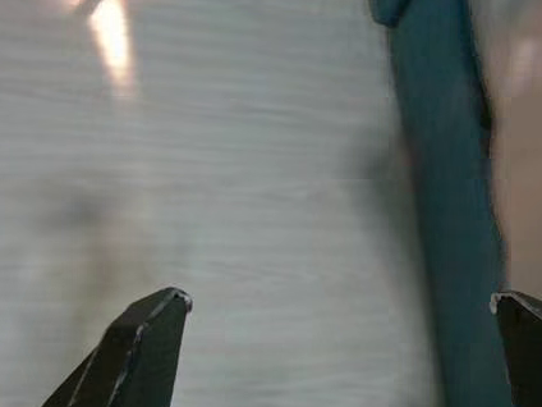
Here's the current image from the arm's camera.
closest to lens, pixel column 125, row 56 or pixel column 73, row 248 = pixel column 73, row 248
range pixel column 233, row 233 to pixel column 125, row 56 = 0.381 m
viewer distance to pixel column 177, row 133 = 0.912 m
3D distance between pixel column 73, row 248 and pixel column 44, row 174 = 0.136 m
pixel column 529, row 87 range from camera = 0.586 m
